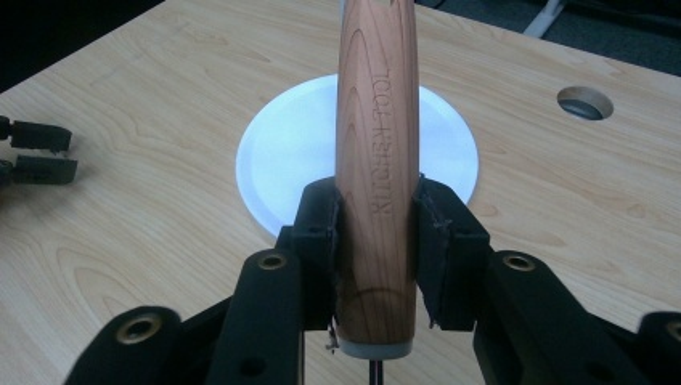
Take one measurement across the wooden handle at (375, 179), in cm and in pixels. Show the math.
Real size ≈ 2.2 cm
Endpoints: (336, 179), (416, 179)
Size in pixels = 416 − 336 = 80 px
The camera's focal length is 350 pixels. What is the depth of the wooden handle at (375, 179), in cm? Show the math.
Distance = focal length × real size ÷ size in pixels = 350 × 2.2 ÷ 80 = 9.6 cm
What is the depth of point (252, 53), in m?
0.419
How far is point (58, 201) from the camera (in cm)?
30.9
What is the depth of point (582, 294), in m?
0.236
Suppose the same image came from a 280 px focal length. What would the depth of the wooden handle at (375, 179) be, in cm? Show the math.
Distance = focal length × real size ÷ size in pixels = 280 × 2.2 ÷ 80 = 7.7 cm
